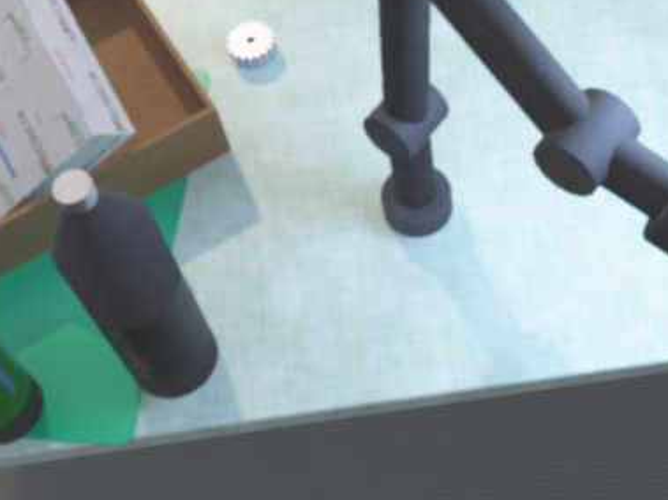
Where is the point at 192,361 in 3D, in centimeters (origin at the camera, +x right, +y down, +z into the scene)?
(-13.0, 10.3, 108.4)

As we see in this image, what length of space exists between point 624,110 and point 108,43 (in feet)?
2.337

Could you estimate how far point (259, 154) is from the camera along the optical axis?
4.113ft

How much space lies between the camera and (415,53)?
93.7 cm

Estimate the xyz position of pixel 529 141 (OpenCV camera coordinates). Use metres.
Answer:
(0.202, -0.112, 1.217)

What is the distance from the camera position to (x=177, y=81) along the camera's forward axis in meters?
1.310

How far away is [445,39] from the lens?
129.7 cm

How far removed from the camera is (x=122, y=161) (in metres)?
1.178

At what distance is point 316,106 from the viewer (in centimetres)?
127.5

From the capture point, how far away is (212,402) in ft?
3.673

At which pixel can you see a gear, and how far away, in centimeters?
[252,46], 129.8 centimeters

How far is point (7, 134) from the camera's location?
1163 millimetres

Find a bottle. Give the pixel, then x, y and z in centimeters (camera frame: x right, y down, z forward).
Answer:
(131, 287), at (-16.2, 3.0, 93.8)
